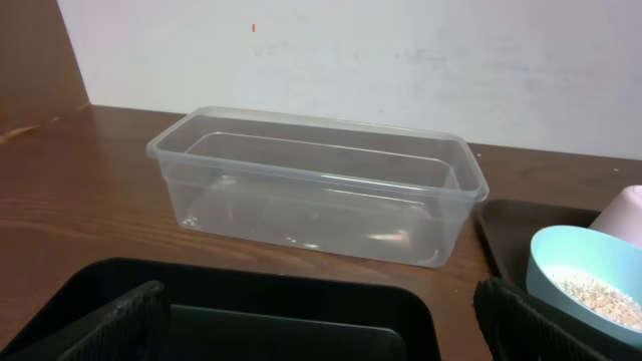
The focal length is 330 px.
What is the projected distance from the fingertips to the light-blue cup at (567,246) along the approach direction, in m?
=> 0.186 m in the pointing direction.
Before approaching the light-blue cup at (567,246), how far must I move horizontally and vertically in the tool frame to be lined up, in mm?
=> The sideways and vertical offset from the gripper's axis to the light-blue cup at (567,246) is 240 mm right and 124 mm down.
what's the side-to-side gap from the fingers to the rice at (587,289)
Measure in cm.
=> That's 24.4 cm right.
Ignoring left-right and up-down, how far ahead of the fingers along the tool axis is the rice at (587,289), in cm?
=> Estimated 15.3 cm.
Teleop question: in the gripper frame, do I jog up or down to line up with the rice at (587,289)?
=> In the end effector's frame, pointing straight at the rice at (587,289) requires the gripper to move down.
